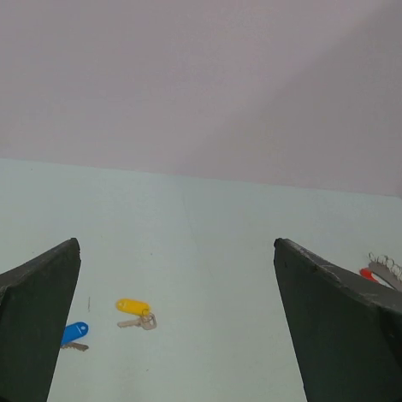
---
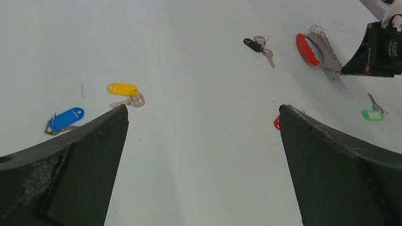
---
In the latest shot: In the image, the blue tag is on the left.
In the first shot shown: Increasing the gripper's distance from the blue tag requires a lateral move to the right.
